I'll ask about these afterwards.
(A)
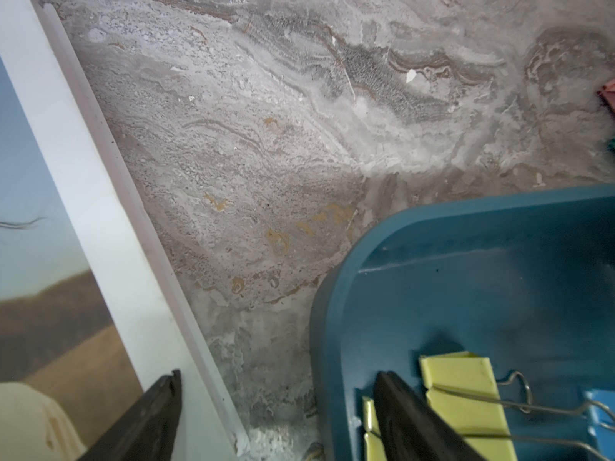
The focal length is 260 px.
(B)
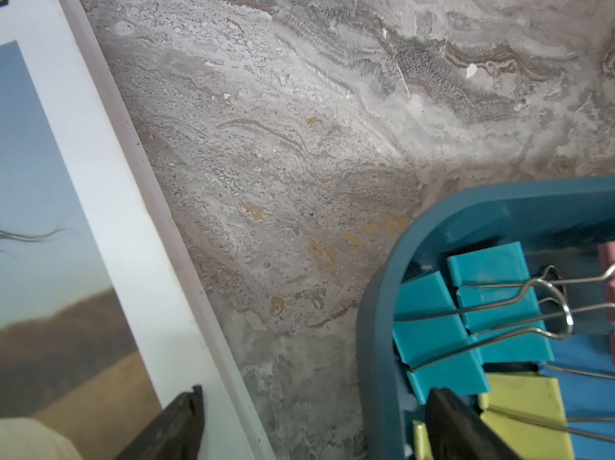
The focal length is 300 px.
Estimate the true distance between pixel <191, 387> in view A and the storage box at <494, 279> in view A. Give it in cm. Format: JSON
{"estimate_cm": 18.4}
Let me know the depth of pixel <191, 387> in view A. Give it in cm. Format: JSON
{"estimate_cm": 8.9}
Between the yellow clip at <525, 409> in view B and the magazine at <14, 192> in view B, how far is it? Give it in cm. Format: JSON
{"estimate_cm": 21.3}
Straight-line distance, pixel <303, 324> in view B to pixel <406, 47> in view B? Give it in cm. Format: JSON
{"estimate_cm": 17.0}
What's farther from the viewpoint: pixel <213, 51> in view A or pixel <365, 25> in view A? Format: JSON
{"estimate": "pixel <365, 25> in view A"}
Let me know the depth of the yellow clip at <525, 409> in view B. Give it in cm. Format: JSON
{"estimate_cm": 12.5}
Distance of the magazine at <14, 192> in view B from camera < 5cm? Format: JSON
{"estimate": false}
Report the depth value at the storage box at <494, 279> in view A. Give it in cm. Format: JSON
{"estimate_cm": 17.7}
